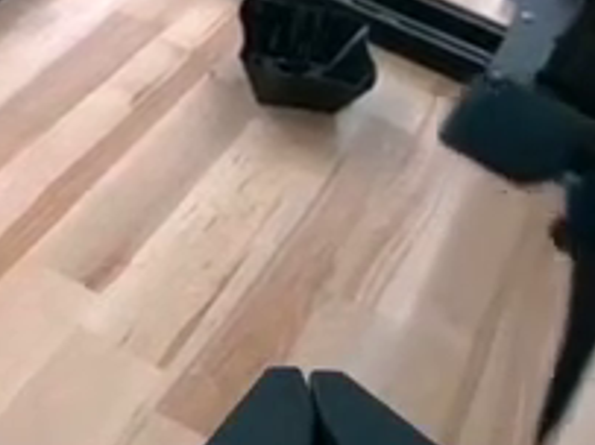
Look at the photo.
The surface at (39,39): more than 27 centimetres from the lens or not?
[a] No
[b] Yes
b
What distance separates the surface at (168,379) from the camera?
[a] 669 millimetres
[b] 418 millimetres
b
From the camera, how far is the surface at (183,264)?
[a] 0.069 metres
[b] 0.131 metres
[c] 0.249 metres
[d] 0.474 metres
d
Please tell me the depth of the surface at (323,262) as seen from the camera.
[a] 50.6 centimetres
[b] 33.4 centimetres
a
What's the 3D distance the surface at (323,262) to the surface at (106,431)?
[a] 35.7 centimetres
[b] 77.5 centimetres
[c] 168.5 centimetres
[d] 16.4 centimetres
d
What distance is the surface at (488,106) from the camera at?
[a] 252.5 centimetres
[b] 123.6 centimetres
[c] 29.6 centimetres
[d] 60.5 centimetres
c
